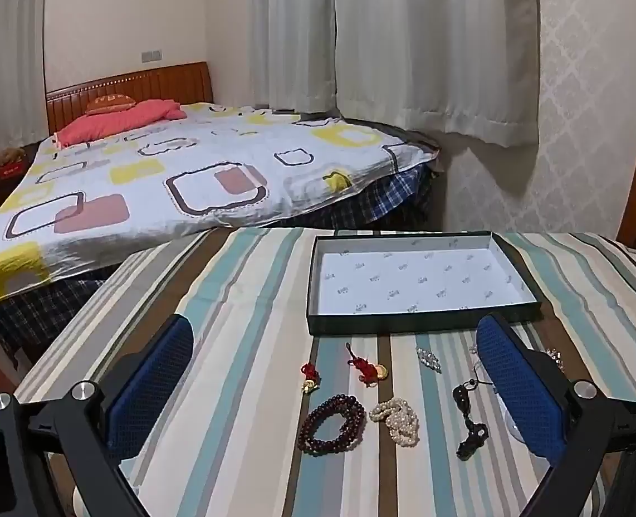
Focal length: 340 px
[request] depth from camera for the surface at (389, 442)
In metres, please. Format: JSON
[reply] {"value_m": 0.297}
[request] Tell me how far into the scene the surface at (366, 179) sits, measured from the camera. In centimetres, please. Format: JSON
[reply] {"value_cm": 100.4}
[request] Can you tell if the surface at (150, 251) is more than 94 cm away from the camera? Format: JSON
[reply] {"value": false}
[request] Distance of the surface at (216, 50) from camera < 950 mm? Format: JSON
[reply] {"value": false}
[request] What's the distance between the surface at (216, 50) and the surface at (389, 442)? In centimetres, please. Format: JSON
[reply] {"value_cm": 279.7}
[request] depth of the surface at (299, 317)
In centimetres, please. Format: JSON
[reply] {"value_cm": 46.8}
